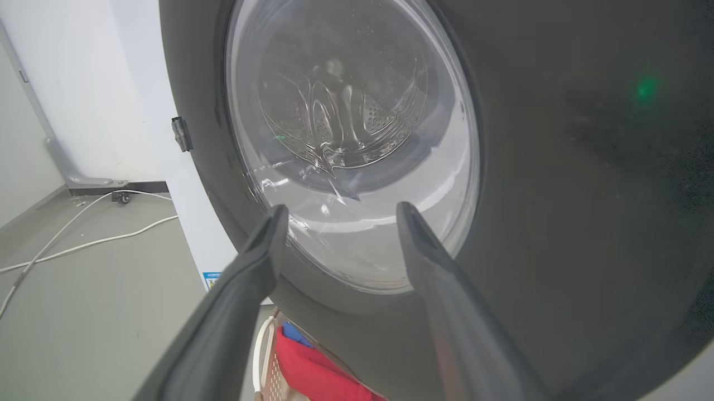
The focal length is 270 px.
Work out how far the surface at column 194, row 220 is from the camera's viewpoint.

48.7 cm

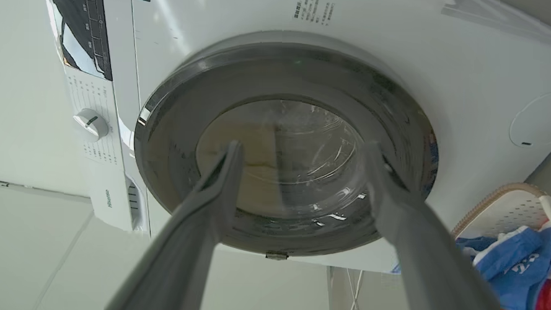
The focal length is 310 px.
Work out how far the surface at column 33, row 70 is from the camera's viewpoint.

112.4 cm

